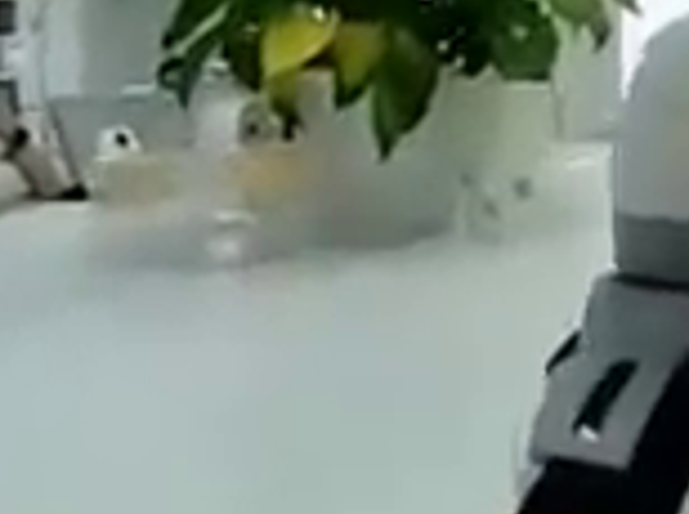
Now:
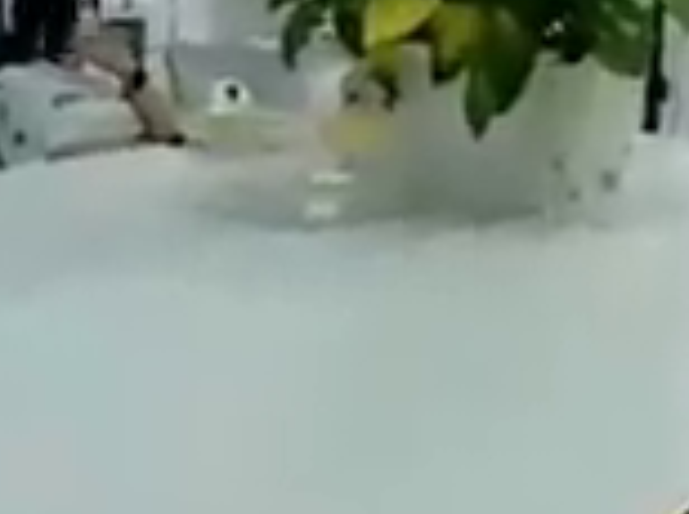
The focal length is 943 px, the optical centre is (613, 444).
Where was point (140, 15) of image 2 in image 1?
[12, 75]
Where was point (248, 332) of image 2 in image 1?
[186, 381]
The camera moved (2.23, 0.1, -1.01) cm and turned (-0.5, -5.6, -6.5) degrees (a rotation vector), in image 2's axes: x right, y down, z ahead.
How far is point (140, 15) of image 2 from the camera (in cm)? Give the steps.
Match in image 1: (12, 75)
Lens distortion: too large to triangulate
Depth: about 507.0 cm
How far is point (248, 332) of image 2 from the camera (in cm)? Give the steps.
Match in image 1: (186, 381)
Lens distortion: too large to triangulate
Depth: about 38.2 cm
